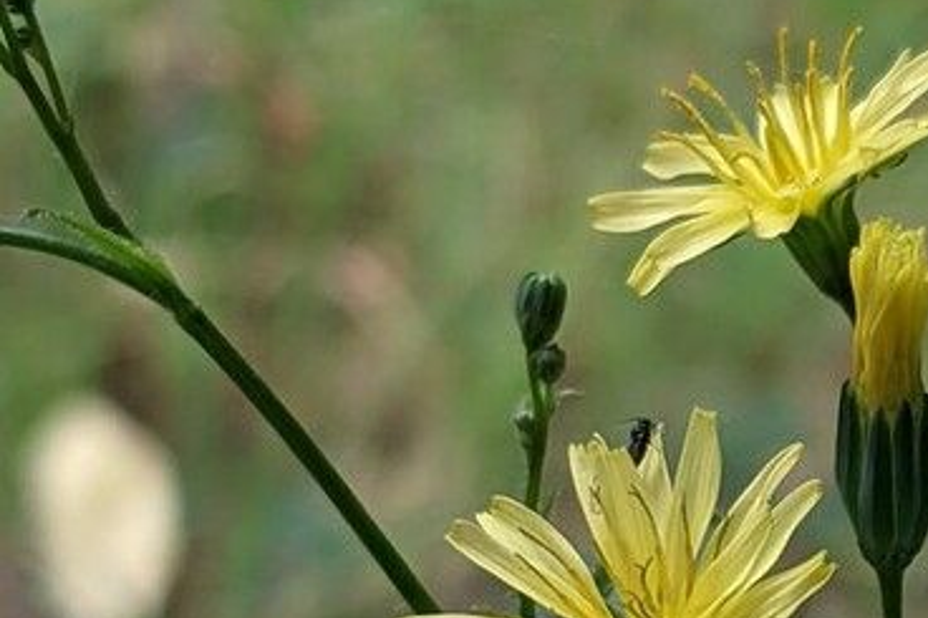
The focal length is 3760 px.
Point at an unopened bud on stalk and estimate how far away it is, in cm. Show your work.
Position in the image: (888, 397)
Opposite edges: (886, 568), (893, 223)
Size in pixels = √((893 - 886)² + (568 - 223)²) = 345 px
Real size ≈ 1.4 cm
Depth = focal length × real size / size in pixels = 3760 × 1.4 / 345 = 15.3 cm
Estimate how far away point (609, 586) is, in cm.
16.1
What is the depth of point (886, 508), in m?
0.154
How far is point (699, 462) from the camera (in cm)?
15.7
